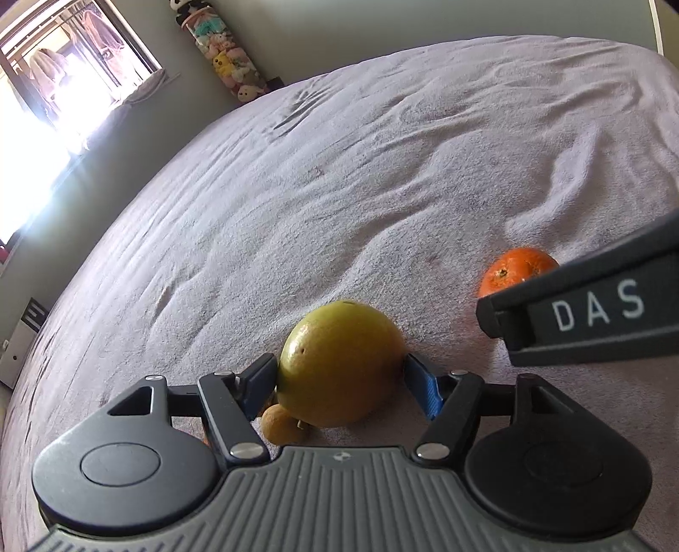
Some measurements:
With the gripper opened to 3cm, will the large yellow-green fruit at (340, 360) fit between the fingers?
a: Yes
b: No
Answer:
b
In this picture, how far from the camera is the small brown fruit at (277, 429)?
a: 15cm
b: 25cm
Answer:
a
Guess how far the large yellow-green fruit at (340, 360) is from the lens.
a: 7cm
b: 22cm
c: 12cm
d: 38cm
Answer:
c
